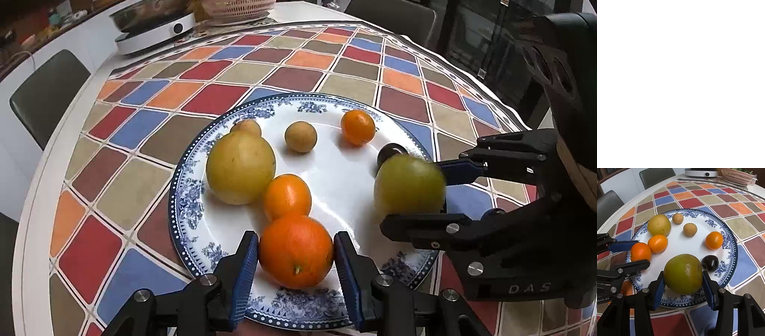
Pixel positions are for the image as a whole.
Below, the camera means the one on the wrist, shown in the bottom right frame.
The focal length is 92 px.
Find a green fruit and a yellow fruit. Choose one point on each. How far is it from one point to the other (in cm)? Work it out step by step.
Green fruit: pixel (683, 274), depth ≈ 8.7 cm
Yellow fruit: pixel (659, 225), depth ≈ 15.8 cm
Difference in the image plane ≈ 8.0 cm
Depth difference = 15.8 - 8.7 = 7.1 cm
Total distance = √(difference in the image plane² + depth difference²) = √(8.0² + 7.1²) = 10.7 cm
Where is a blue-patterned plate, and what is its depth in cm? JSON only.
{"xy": [729, 243], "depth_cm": 15.3}
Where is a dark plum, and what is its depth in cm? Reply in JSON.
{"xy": [710, 263], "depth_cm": 12.5}
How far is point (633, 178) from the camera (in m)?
0.665
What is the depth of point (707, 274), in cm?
10.3
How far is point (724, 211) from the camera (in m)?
0.232
